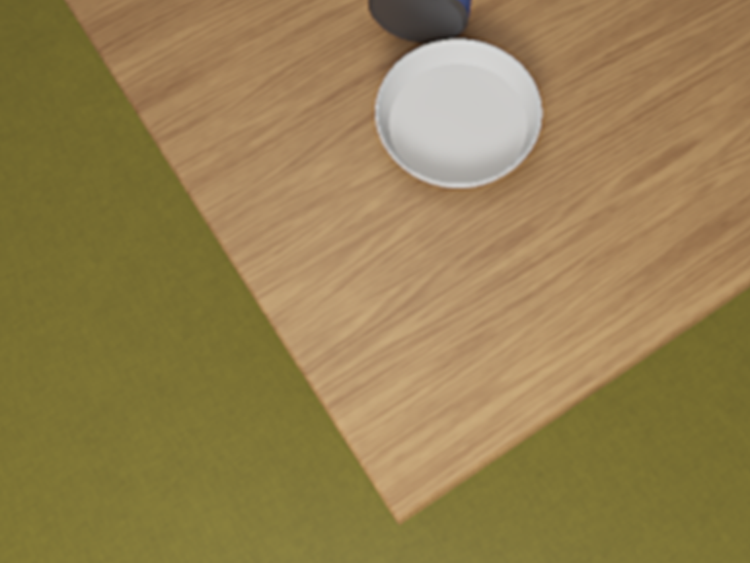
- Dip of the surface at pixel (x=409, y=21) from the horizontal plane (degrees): 90 degrees
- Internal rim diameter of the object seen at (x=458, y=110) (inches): 5 inches
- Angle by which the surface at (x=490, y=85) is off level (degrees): 1 degree
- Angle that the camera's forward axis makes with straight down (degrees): 20 degrees
